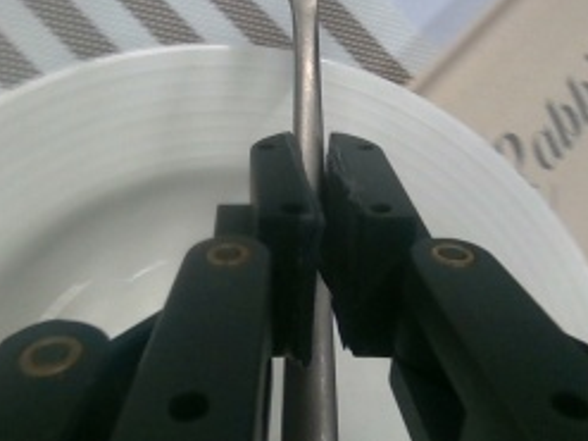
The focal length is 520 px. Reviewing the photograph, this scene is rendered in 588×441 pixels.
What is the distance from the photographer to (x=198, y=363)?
0.06 metres

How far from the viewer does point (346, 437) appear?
0.487 feet

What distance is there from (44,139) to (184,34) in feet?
0.22

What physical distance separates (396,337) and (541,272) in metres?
0.07

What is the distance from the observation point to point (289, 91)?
5.27 inches

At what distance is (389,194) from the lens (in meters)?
0.09

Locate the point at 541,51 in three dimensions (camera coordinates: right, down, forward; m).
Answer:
(0.089, -0.061, 0.189)

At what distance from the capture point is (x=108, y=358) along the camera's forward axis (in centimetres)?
6.3

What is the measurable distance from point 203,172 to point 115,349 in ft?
0.24

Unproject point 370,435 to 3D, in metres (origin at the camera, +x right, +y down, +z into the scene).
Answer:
(0.022, 0.062, 0.150)

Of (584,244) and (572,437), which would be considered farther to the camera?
(584,244)

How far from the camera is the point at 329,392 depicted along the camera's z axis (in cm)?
9.0

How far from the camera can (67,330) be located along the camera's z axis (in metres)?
0.07

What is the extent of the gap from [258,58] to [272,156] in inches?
1.55

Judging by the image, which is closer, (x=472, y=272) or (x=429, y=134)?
(x=472, y=272)

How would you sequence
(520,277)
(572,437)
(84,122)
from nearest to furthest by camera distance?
(572,437) < (84,122) < (520,277)

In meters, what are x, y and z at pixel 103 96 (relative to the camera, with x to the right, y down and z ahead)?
(-0.045, -0.030, 0.122)

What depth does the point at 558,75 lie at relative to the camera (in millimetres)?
189

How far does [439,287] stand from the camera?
7.3 cm

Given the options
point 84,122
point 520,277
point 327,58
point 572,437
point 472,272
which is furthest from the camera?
point 327,58

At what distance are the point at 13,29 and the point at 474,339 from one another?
0.519 ft

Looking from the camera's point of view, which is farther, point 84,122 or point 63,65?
point 63,65

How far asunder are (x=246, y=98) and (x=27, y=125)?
52 mm
